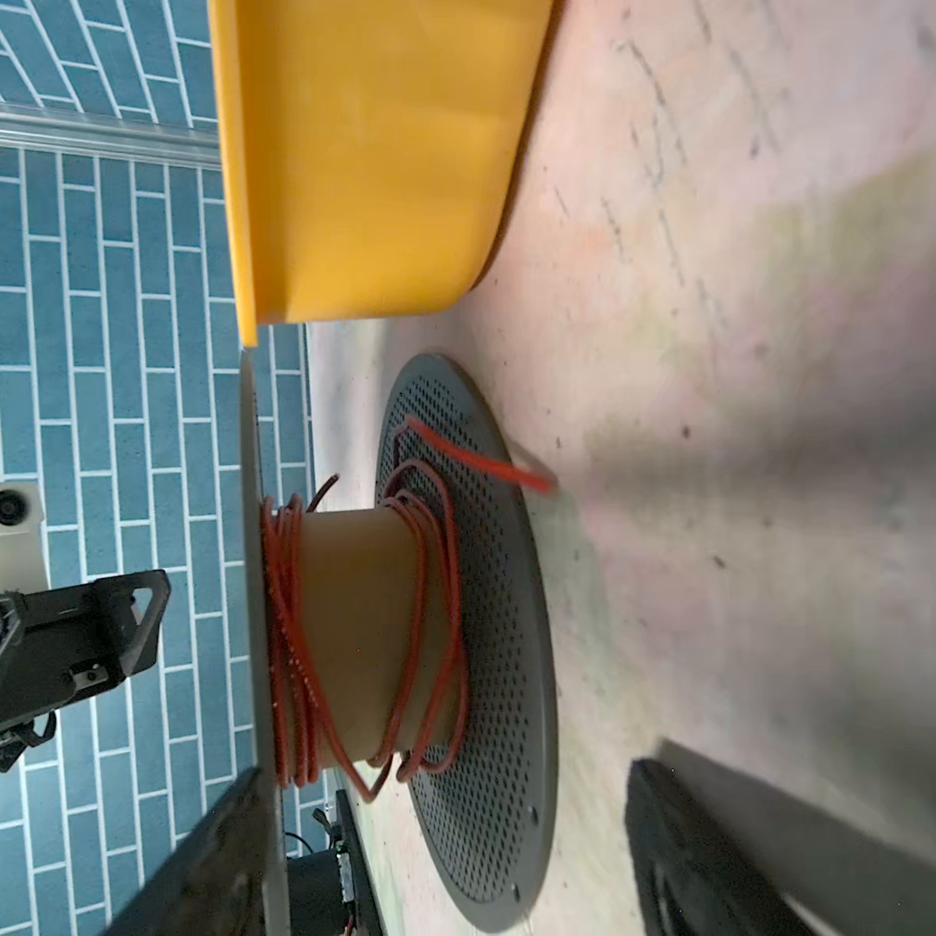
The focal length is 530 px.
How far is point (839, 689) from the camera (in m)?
0.062
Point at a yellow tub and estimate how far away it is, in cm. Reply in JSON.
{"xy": [370, 95], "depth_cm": 9.6}
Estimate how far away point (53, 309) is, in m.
0.671
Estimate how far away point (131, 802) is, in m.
0.699
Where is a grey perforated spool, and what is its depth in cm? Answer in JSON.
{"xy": [485, 807], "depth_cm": 16.4}
